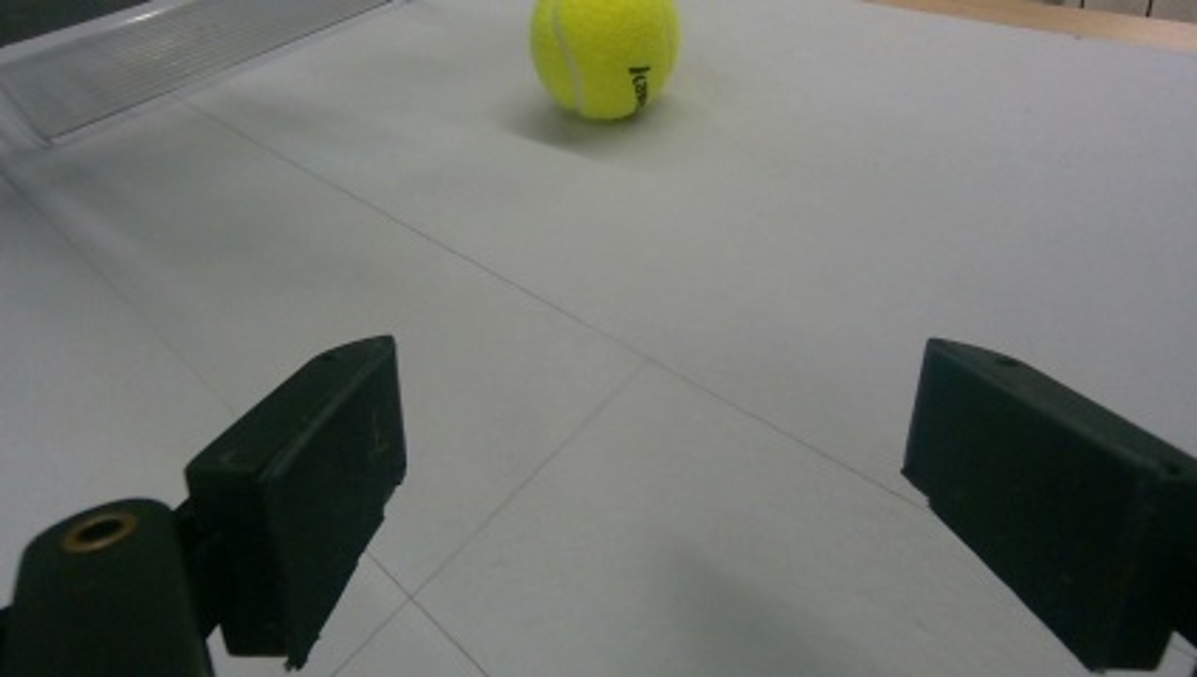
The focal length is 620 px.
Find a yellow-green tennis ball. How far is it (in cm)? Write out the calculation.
Pixel: (605, 40)
Endpoints: (534, 59), (673, 59)
Span in pixels = 673 − 534 = 139 px
Actual span ≈ 6.0 cm
Depth = focal length × actual span / span in pixels = 620 × 6.0 / 139 = 26.8 cm
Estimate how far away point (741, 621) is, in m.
0.14
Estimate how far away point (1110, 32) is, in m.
0.36
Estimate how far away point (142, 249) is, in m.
0.26
